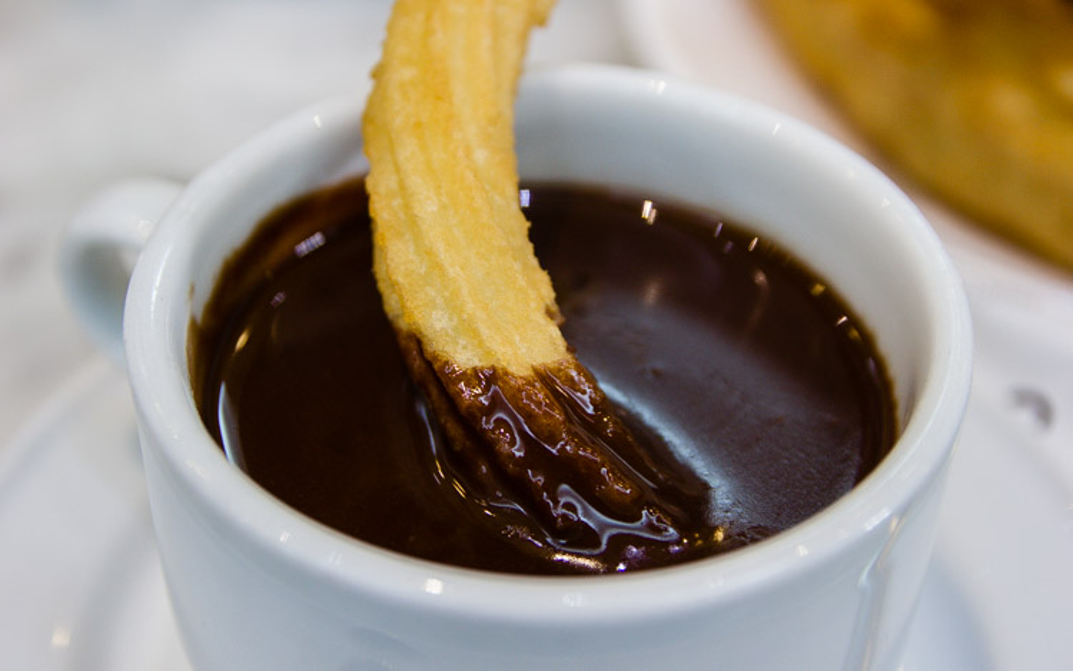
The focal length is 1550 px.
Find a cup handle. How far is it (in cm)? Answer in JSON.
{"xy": [110, 255], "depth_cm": 18.7}
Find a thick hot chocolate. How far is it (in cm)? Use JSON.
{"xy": [631, 319], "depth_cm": 18.8}
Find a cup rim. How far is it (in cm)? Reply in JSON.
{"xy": [525, 591], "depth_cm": 13.0}
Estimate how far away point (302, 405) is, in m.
0.174
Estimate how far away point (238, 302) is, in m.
0.185
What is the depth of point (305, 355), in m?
0.182
